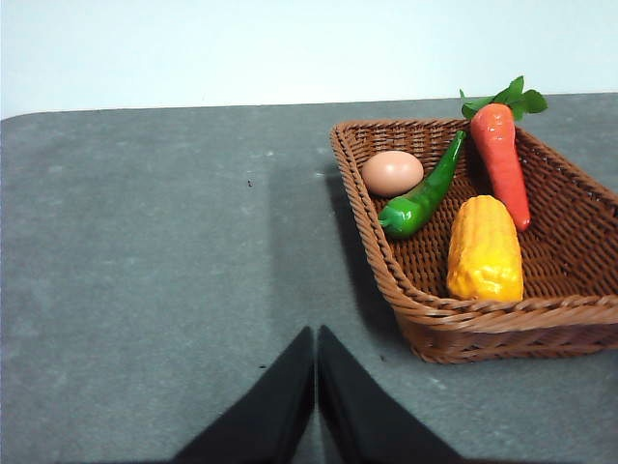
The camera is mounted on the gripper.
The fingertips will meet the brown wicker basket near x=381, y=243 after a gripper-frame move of 3.9 cm right, 3.0 cm down and 14.6 cm forward.
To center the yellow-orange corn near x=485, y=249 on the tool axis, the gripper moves 10.5 cm right and 3.6 cm down.
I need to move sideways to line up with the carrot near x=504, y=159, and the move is 17.4 cm right.
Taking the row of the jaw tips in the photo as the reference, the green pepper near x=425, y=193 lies above it.
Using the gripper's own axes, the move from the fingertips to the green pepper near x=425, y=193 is 9.3 cm right, 3.1 cm down and 26.3 cm forward.
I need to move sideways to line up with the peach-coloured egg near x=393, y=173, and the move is 7.2 cm right.
